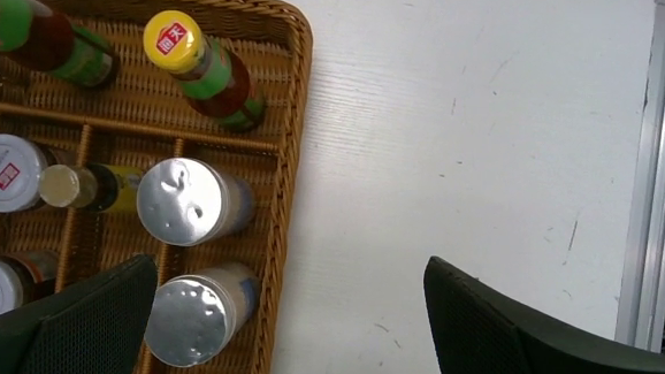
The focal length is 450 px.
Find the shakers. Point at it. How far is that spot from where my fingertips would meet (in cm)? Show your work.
Where the fingertips would meet: pixel (288, 265), depth: about 14.9 cm
Shakers: pixel (193, 318), depth: about 29.0 cm
Forward = object depth - fingertip depth = 29.0 - 14.9 = 14.1 cm
Right of the fingertips: about -6.7 cm
Down from the fingertips: about 5.0 cm
Total distance = sqrt(forward^2 + right^2 + down^2) = sqrt(14.1^2 + (-6.7)^2 + 5.0^2) = 16.4 cm
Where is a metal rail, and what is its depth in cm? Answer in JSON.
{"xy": [642, 162], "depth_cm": 44.2}
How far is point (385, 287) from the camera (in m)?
0.448
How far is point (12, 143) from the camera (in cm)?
35.0
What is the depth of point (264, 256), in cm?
44.2
